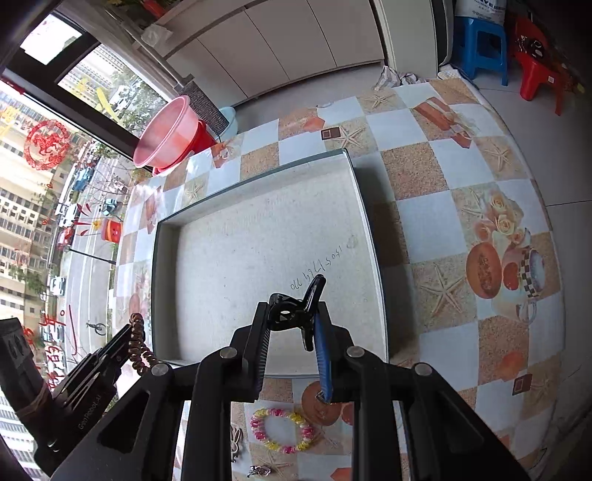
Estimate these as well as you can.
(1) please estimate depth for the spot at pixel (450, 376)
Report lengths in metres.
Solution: About 0.146 metres
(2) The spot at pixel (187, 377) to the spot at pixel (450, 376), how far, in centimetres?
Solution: About 21.0 centimetres
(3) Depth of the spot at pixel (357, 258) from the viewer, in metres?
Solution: About 0.210 metres
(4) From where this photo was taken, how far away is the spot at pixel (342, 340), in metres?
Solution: About 0.087 metres
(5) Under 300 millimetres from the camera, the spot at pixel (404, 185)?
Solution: Yes
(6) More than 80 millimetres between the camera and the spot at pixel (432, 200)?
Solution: Yes
